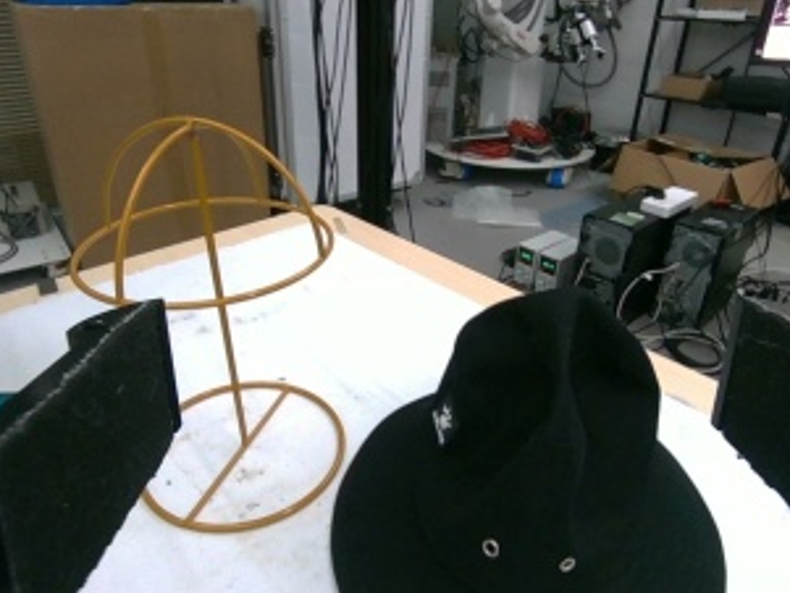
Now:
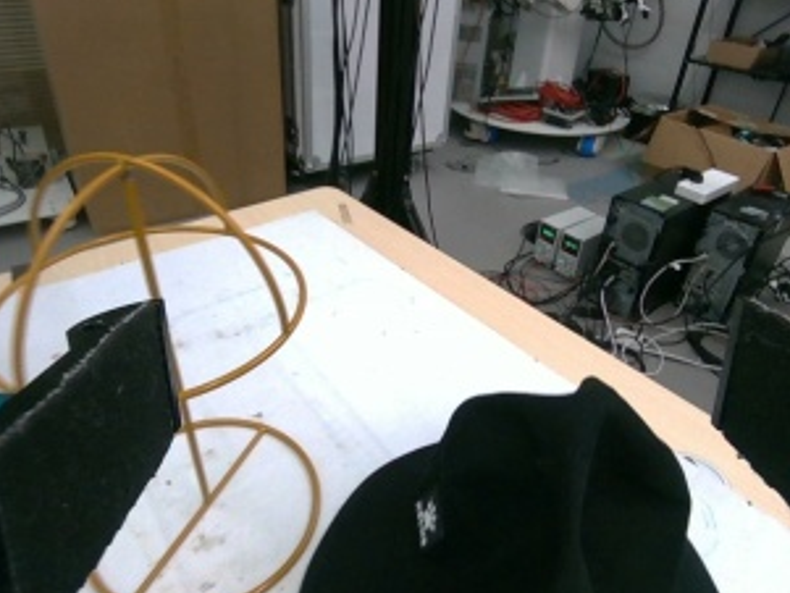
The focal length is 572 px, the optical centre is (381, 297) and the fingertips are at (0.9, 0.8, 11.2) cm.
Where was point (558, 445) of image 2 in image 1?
[546, 322]
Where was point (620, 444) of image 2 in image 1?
[596, 331]
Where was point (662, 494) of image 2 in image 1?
[635, 380]
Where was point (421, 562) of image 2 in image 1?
[441, 461]
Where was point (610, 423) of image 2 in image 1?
[586, 310]
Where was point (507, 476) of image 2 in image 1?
[508, 361]
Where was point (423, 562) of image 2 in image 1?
[443, 460]
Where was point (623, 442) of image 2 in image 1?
[598, 328]
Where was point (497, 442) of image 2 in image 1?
[497, 338]
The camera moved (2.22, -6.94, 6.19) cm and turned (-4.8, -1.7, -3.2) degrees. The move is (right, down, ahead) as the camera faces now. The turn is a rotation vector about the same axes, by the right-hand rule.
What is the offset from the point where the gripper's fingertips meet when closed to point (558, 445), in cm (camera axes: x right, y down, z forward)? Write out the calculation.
In image 1: (546, 322)
Lens distortion: small
Corrected for the turn = (546, 322) rotated by (4.8, 1.7, 3.2) degrees = (564, 284)
Shift in y = 284 - 445 = -161 px
Pixels from centre = 284 - 297 = -13 px
Depth = (focal length * move down - pixels from centre * move ahead) / shift = (572 * (-6.94) - (-13) * 6.19) / (-161) = (-3969.68 - (-80.47)) / (-161) = -3889.21 / (-161) = 24.2 cm
Right of the camera = (x - centre x) * depth / focal length = (558 - 381) * 24.2 / 572 = 7.5 cm
Down from the camera = (y - centre y) * depth / focal length = (445 - 297) * 24.2 / 572 = 6.3 cm
From the fingertips = (right, down, depth) - fingertips = (7.5, 6.3, 24.2) - (0.9, 0.8, 11.2) = (6.6, 5.5, 13.0) cm
Between the fingers? no
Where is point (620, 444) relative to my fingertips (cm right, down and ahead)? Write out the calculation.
In image 1: (596, 331)
Lens distortion: small
Corrected for the turn = (596, 331) rotated by (4.8, 1.7, 3.2) degrees = (614, 296)
Shift in y = 296 - 444 = -148 px
Pixels from centre = 296 - 297 = -1 px
Depth = (focal length * move down - pixels from centre * move ahead) / shift = (572 * (-6.94) - (-1) * 6.19) / (-148) = (-3969.68 - (-6.19)) / (-148) = -3963.49 / (-148) = 26.8 cm
Right of the camera ~ 11.3 cm
Down from the camera ~ 7.0 cm
From the fingertips = (right, down, depth) - fingertips = (11.3, 7.0, 26.8) - (0.9, 0.8, 11.2) = (10.4, 6.2, 15.6) cm
Between the fingers? no
